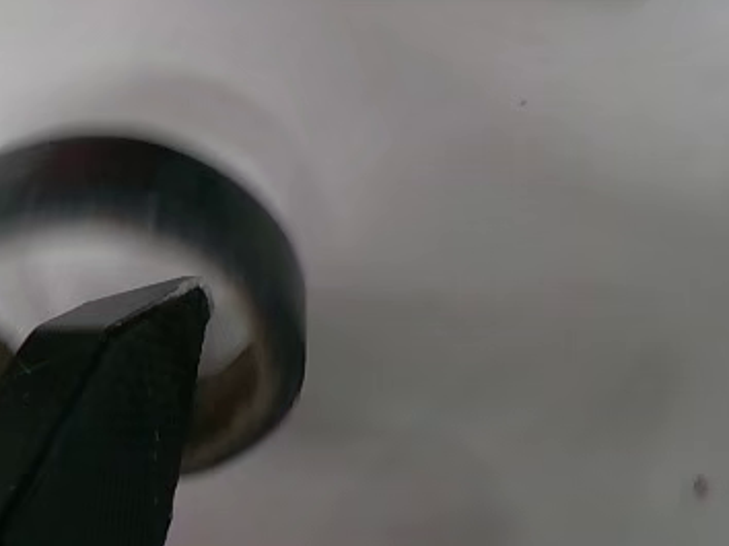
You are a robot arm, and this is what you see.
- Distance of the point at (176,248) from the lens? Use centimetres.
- Somewhere near 9.3 centimetres.
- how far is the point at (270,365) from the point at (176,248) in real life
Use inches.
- The distance is about 0.7 inches.
